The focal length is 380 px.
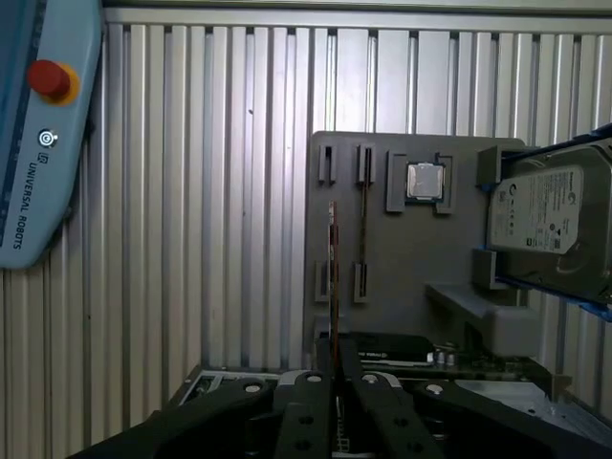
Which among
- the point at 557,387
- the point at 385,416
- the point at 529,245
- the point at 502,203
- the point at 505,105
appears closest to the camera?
the point at 385,416

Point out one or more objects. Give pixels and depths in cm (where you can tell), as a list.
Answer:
- square processor (425, 181): 34.8 cm
- blue-grey teach pendant (39, 123): 33.3 cm
- ram (333, 277)
- slatted metal table (209, 239): 37.0 cm
- silver hard drive (545, 219): 27.3 cm

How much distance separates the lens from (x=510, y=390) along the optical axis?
0.365 meters

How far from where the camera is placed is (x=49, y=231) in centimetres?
34.2

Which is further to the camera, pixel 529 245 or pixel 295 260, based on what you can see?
pixel 295 260

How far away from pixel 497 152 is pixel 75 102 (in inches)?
14.65

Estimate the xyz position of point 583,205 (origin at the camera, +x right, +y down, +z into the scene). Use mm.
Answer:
(176, -18, 238)

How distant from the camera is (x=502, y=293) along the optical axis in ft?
1.197

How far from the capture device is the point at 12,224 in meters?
0.337

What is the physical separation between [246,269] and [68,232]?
0.180 m

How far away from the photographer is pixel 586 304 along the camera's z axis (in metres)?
0.236

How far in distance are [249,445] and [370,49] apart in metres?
0.359

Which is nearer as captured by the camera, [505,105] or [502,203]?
[502,203]

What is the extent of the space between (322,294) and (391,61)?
0.761 feet

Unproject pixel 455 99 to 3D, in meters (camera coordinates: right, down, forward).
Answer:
(0.144, -0.130, 0.363)

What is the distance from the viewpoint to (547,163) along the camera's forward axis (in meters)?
0.275

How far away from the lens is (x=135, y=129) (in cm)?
36.5

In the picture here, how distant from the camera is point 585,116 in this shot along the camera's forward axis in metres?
0.364
